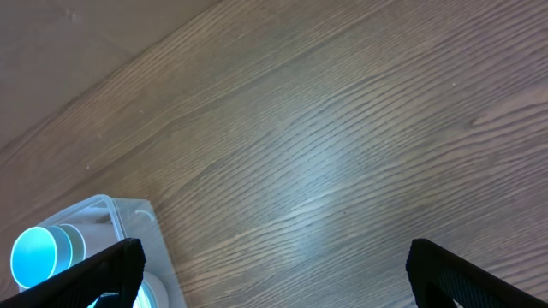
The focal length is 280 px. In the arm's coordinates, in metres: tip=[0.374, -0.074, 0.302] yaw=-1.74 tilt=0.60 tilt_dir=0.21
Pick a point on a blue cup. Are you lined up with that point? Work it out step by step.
Blue cup: at (40, 259)
Going straight down, the gripper lands at: (325, 203)
Error right in the picture: about -0.362 m
Error up in the picture: about -0.075 m
Picture right, in the arm's axes = (cos(yaw), sin(yaw)) = (cos(-1.74), sin(-1.74)) = (-0.168, -0.986)
Picture up, in the arm's axes = (-sin(yaw), cos(yaw)) = (0.986, -0.168)
Move = error right * picture right + error up * picture up = -0.362 * (-0.168, -0.986) + (-0.075) * (0.986, -0.168) = (-0.013, 0.370) m
Target = tip + move = (0.374, -0.074) + (-0.013, 0.370) = (0.361, 0.296) m
Length of the move = sqrt((-0.013)^2 + 0.370^2) = 0.370 m
Lined up (within 0.02 m)? 0.370 >= 0.02, so no
